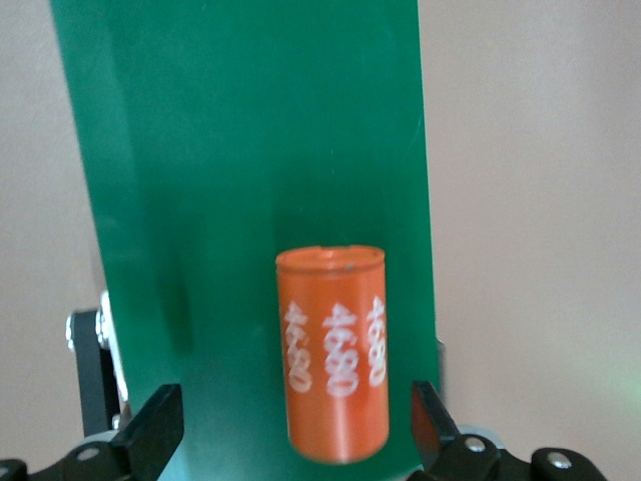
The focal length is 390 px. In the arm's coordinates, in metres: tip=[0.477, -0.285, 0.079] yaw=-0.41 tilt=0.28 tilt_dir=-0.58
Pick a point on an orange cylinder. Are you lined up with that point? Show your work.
Orange cylinder: at (334, 354)
Spot straight below the gripper: (299, 391)
Error right in the picture: about 0.009 m
Error up in the picture: about 0.024 m
Picture right, in the arm's axes = (cos(yaw), sin(yaw)) = (cos(-0.41), sin(-0.41)) = (0.917, -0.399)
Picture up, in the arm's axes = (-sin(yaw), cos(yaw)) = (0.399, 0.917)
Move = error right * picture right + error up * picture up = 0.009 * (0.917, -0.399) + 0.024 * (0.399, 0.917) = (0.018, 0.018) m
Target = tip + move = (0.477, -0.285) + (0.018, 0.018) = (0.495, -0.267) m
Distance to move = sqrt(0.018^2 + 0.018^2) = 0.025 m
Lined up (within 0.02 m)? 0.025 >= 0.02, so no
